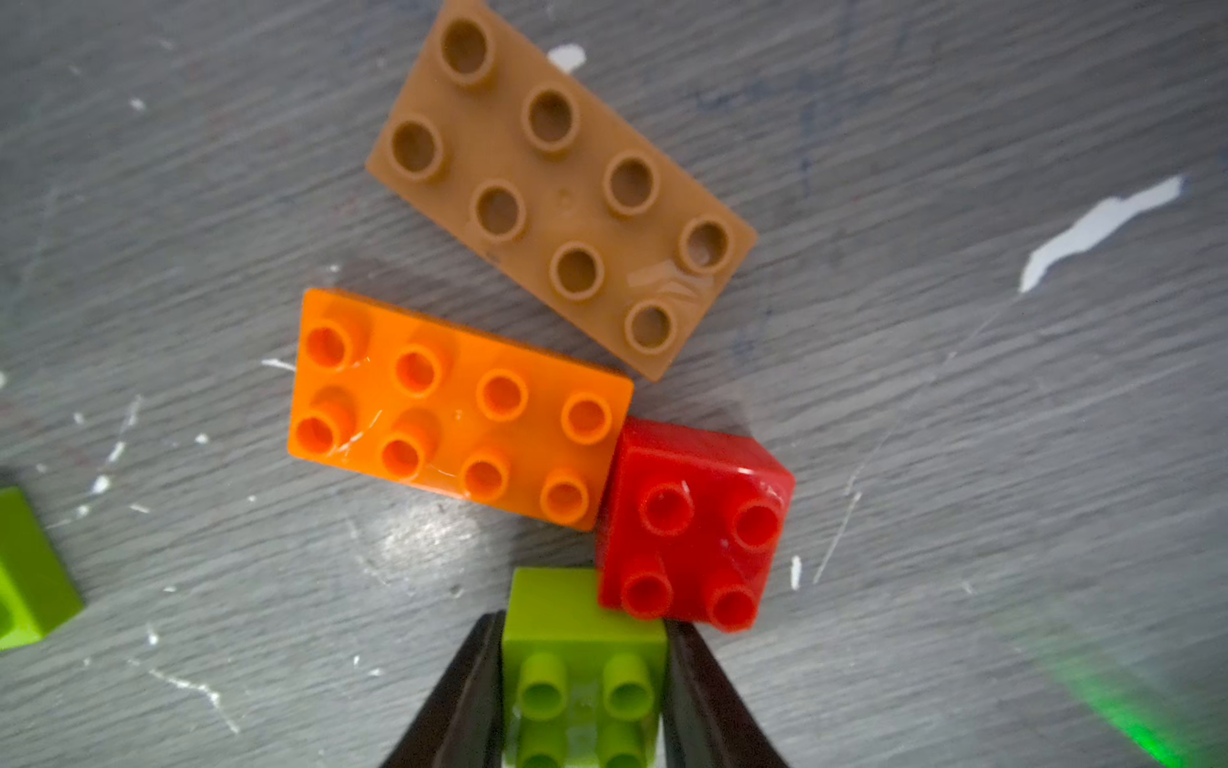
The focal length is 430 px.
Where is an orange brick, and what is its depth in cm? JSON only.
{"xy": [458, 406], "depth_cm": 8.0}
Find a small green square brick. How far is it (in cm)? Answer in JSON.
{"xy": [584, 665], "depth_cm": 7.9}
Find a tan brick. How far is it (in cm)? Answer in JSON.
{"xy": [558, 185], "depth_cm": 7.1}
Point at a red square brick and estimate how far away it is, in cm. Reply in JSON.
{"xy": [694, 525], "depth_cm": 7.6}
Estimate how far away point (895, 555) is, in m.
0.100
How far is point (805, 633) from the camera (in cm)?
10.5
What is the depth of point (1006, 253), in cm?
8.4
